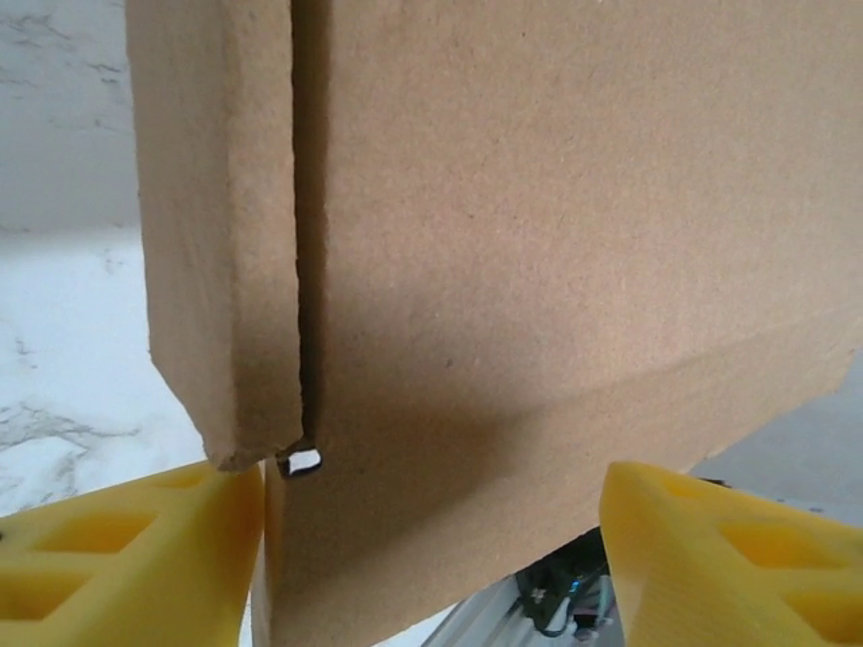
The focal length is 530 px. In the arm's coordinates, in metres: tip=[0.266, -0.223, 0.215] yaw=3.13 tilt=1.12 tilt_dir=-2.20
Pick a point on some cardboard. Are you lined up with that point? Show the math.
Cardboard: at (211, 61)
Going straight down, the gripper lands at: (70, 480)
Gap right in the image: about -0.060 m, after correcting for the viewing angle (in raw pixels, the point is right of the landing spot)
Gap up in the image: about 0.035 m
Image right, in the arm's axes = (cos(yaw), sin(yaw)) = (cos(3.13), sin(3.13)) = (-1.000, 0.012)
Image up, in the arm's axes = (-sin(yaw), cos(yaw)) = (-0.012, -1.000)
Move = gap right * image right + gap up * image up = -0.060 * (-1.000, 0.012) + 0.035 * (-0.012, -1.000) = (0.060, -0.036) m
New position = tip + move = (0.266, -0.223) + (0.060, -0.036) = (0.326, -0.259) m
Distance to move = sqrt(0.060^2 + (-0.036)^2) = 0.070 m
Lined up (within 0.02 m)? 0.070 >= 0.02, so no
